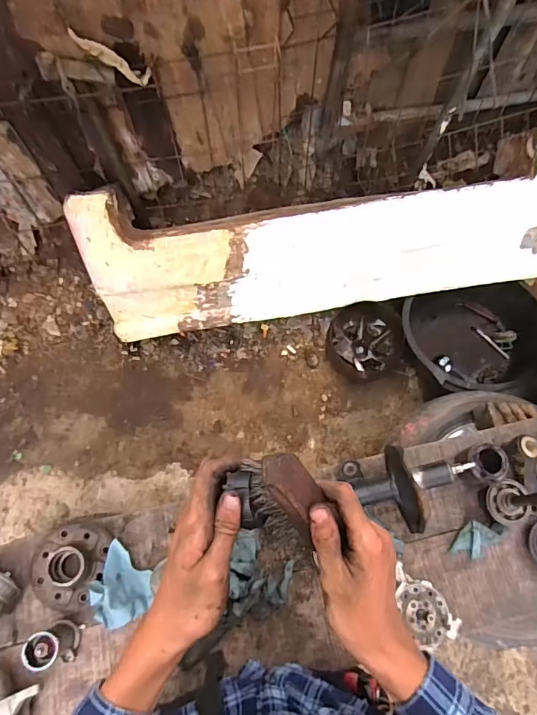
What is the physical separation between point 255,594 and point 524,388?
1131mm

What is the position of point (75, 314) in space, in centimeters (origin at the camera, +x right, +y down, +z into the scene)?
(-61.9, -13.4, 149.2)

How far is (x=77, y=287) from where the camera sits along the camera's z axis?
1504 millimetres

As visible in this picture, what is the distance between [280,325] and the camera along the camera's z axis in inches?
60.01

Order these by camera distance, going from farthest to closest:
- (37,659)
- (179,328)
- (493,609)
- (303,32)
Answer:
(179,328)
(303,32)
(493,609)
(37,659)

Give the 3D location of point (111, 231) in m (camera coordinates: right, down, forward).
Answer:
(-0.389, -0.312, 1.163)

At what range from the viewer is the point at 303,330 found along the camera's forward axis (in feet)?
4.99

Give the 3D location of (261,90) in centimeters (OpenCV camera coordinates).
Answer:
(-1.6, -65.6, 115.8)

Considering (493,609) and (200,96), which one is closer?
(493,609)

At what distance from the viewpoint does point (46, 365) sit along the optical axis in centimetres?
145.2

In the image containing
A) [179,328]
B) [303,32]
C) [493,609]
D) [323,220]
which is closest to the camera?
[493,609]

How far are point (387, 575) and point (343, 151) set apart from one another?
1.44m

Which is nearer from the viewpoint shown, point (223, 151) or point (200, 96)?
point (200, 96)

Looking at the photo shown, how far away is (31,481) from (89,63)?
41.54 inches

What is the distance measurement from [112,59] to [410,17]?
2.176 feet

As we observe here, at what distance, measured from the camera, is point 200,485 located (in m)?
0.35

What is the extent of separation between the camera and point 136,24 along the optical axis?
3.020 ft

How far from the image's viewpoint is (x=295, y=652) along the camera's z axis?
76.4 cm

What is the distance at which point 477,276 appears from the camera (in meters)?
1.42

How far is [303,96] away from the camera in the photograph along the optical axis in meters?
1.24

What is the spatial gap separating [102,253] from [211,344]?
1.480 ft

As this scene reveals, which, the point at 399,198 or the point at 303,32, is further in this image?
the point at 399,198

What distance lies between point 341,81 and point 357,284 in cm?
53.0
